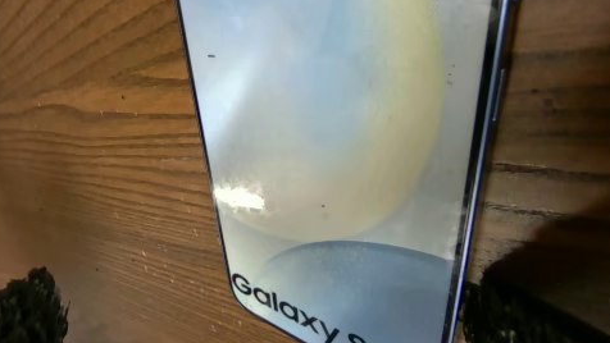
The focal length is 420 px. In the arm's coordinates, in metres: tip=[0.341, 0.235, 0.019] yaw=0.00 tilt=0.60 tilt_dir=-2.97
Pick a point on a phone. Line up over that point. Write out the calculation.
Phone: at (347, 8)
Spot straight below the gripper: (322, 241)
Offset right in the image ≈ 0.001 m
Offset up in the image ≈ 0.060 m
Image right, in the arm's axes = (cos(yaw), sin(yaw)) = (cos(0.00), sin(0.00)) = (1.000, 0.000)
Image up, in the arm's axes = (-sin(yaw), cos(yaw)) = (0.000, 1.000)
Move = offset right × image right + offset up × image up = 0.001 × (1.000, 0.000) + 0.060 × (0.000, 1.000) = (0.001, 0.060) m
Target = tip + move = (0.341, 0.235) + (0.001, 0.060) = (0.342, 0.295) m
Distance to move = √(0.001² + 0.060²) = 0.060 m
Lined up before moving (within 0.02 m)? 0.060 ≥ 0.02, so no
